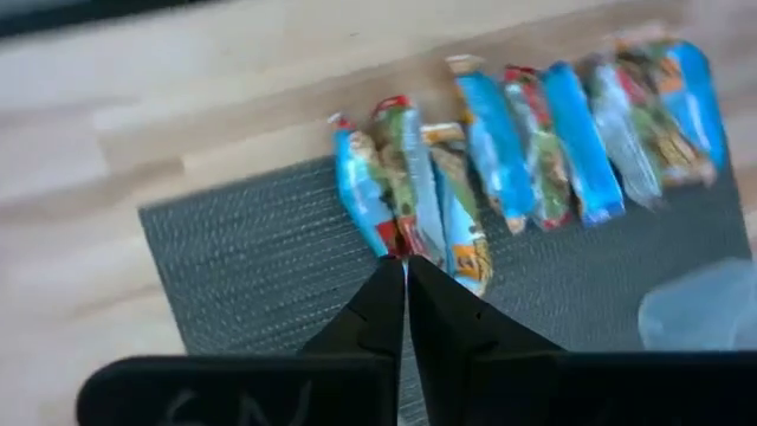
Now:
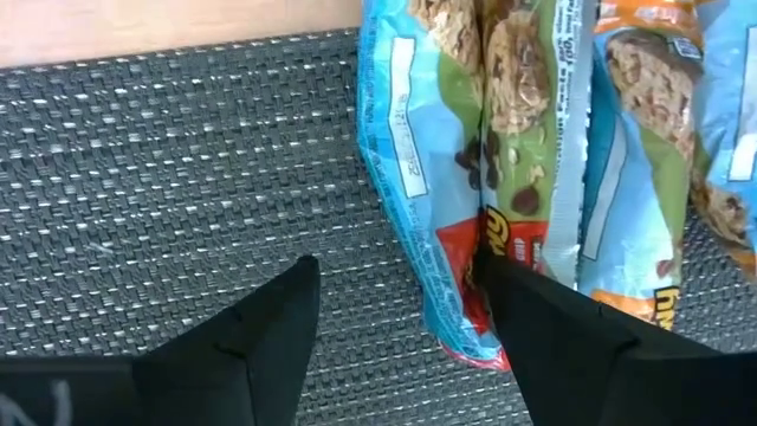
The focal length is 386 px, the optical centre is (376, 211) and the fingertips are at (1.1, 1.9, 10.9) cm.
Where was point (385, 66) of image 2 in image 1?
[346, 169]
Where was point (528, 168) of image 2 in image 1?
[402, 198]
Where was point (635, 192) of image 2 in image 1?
[454, 201]
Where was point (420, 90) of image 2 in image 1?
[360, 175]
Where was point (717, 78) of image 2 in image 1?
[479, 153]
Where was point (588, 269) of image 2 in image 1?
[447, 236]
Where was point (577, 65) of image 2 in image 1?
[419, 158]
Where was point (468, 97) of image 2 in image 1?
[381, 175]
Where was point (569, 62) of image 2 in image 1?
[414, 157]
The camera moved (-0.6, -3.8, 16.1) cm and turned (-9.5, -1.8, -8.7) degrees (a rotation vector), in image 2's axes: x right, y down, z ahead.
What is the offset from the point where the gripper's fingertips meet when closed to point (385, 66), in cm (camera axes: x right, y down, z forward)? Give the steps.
Match in image 1: (346, 169)
Lens distortion: small
Without the rotation = (346, 169) rotated by (9.5, 1.8, 8.7) degrees = (369, 99)
Parallax in y = 99 - 66 = 33 px
Pixels from centre = 99 - 211 = -112 px
Depth = (focal length * move down - pixels from centre * move ahead) / parallax = (386 * (-3.8) - (-112) * 16.1) / 33 = (-1466.8 - (-1803.2)) / 33 = 336.4 / 33 = 10.2 cm
Right of the camera = (x - centre x) * depth / focal length = (385 - 376) * 10.2 / 386 = 0.2 cm
Down from the camera = (y - centre y) * depth / focal length = (66 - 211) * 10.2 / 386 = -3.8 cm
From the fingertips = (right, down, depth) - fingertips = (0.2, -3.8, 10.2) - (1.1, 1.9, 10.9) = (-0.9, -5.7, -0.7) cm
Is that point where the fingertips would close? no
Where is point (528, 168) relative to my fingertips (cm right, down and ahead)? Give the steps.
Match in image 1: (402, 198)
Lens distortion: small
Without the rotation = (402, 198) rotated by (9.5, 1.8, 8.7) degrees = (421, 138)
Parallax in x = 421 - 528 = -107 px
Pixels from centre = 421 - 376 = 45 px
Depth = (focal length * move right - pixels from centre * move ahead) / parallax = (386 * (-0.6) - 45 * 16.1) / (-107) = (-231.6 - 724.5) / (-107) = -956.1 / (-107) = 8.9 cm
Right of the camera = (x - centre x) * depth / focal length = (528 - 376) * 8.9 / 386 = 3.5 cm
Down from the camera = (y - centre y) * depth / focal length = (168 - 211) * 8.9 / 386 = -1.0 cm
From the fingertips = (right, down, depth) - fingertips = (3.5, -1.0, 8.9) - (1.1, 1.9, 10.9) = (2.4, -2.9, -2.0) cm
Is that point where the fingertips would close? no
